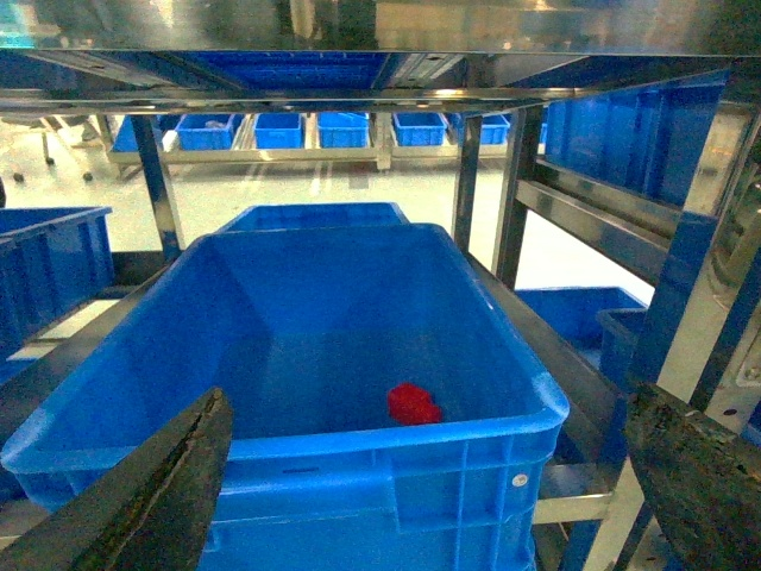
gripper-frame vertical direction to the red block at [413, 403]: Down.
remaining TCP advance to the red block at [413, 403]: 0.31 m.
